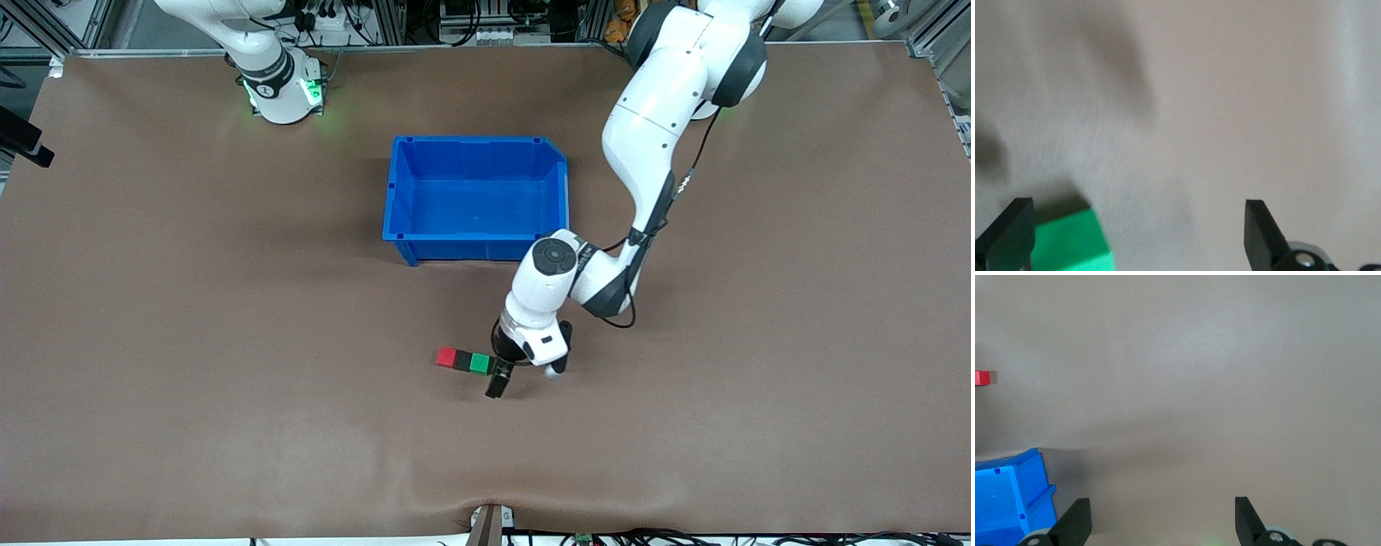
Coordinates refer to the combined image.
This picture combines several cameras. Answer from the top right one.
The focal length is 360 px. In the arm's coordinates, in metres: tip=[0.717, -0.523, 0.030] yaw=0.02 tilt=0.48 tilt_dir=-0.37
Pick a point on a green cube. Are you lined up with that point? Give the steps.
Green cube: at (1075, 256)
Where the gripper would land: (1114, 183)
Gap right in the picture ≈ -0.029 m
Gap up in the picture ≈ -0.013 m
Picture right, in the arm's axes = (cos(yaw), sin(yaw)) = (cos(0.02), sin(0.02)) = (1.000, 0.020)
Picture up, in the arm's axes = (-sin(yaw), cos(yaw)) = (-0.020, 1.000)
Move = gap right × picture right + gap up × picture up = -0.029 × (1.000, 0.020) + (-0.013) × (-0.020, 1.000) = (-0.029, -0.014) m
Target = tip + move = (0.717, -0.523) + (-0.029, -0.014) = (0.688, -0.537) m
Length of the move = √((-0.029)² + (-0.014)²) = 0.032 m
Lined up (within 0.02 m)? 0.032 ≥ 0.02, so no
